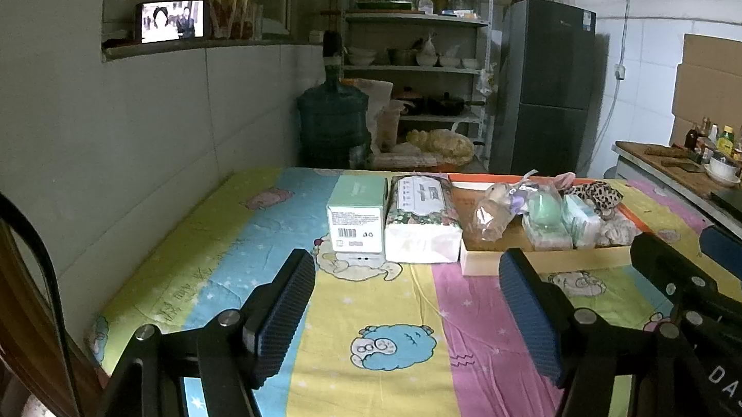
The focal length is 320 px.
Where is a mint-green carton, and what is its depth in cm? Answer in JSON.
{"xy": [357, 216], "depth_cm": 35.7}
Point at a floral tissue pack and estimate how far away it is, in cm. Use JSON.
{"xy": [422, 221], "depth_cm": 34.3}
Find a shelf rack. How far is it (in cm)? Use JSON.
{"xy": [417, 15], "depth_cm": 192.8}
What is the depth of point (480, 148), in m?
2.507
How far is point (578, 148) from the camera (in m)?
2.205
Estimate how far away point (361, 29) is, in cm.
215.5
